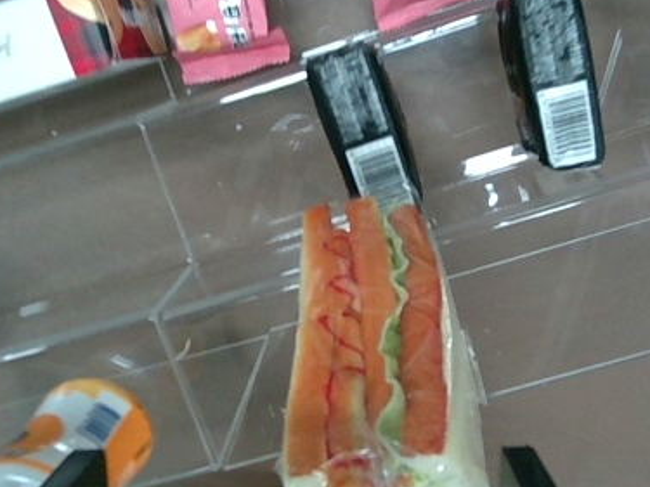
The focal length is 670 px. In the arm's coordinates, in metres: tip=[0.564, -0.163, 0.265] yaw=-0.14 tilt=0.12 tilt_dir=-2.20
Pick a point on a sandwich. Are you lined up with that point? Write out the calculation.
Sandwich: at (373, 354)
Where the gripper would land: (327, 373)
Gap right in the picture ≈ 0.013 m
Gap up in the picture ≈ 0.005 m
Picture right, in the arm's axes = (cos(yaw), sin(yaw)) = (cos(-0.14), sin(-0.14)) = (0.990, -0.140)
Picture up, in the arm's axes = (-sin(yaw), cos(yaw)) = (0.140, 0.990)
Move = gap right × picture right + gap up × picture up = 0.013 × (0.990, -0.140) + 0.005 × (0.140, 0.990) = (0.014, 0.003) m
Goal = tip + move = (0.564, -0.163) + (0.014, 0.003) = (0.578, -0.160) m
Distance to move = √(0.014² + 0.003²) = 0.014 m
Lined up (within 0.02 m)? 0.014 < 0.02, so yes
